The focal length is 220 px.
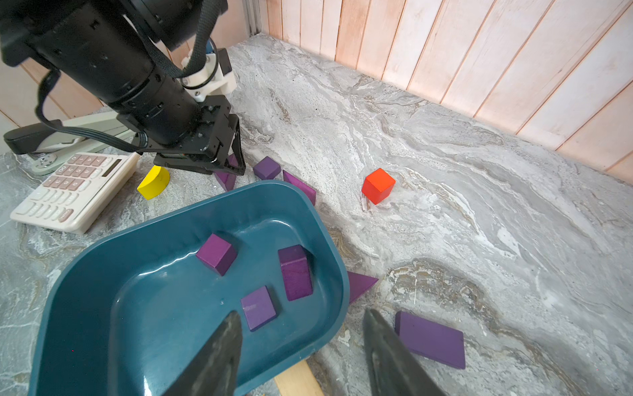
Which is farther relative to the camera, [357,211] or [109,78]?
[357,211]

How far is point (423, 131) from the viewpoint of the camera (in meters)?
0.422

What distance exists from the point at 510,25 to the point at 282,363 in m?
0.546

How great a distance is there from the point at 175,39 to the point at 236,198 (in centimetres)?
14.7

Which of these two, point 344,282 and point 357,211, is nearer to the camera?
point 344,282

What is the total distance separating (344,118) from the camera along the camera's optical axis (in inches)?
17.18

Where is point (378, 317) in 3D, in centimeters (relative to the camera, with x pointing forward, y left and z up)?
(8.6, -2.3, -4.2)

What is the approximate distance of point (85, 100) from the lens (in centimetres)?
47.9

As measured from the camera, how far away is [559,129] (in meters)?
0.407

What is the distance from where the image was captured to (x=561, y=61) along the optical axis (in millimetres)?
364

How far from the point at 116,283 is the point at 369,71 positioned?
2.022ft

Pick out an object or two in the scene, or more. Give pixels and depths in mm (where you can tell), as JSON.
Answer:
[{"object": "tan wooden block", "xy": [299, 379], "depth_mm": 193}, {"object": "teal storage bin", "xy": [153, 309], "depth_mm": 240}, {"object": "stapler", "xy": [59, 136]}, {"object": "flat slab", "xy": [429, 340], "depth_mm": 227}]

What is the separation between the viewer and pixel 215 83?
0.253 meters

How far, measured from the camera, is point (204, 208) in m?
0.246

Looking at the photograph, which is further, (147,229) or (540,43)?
(540,43)

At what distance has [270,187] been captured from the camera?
0.266 meters

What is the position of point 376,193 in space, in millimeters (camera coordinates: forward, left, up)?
(314, -82, 5)

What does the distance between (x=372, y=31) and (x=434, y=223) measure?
1.413 feet
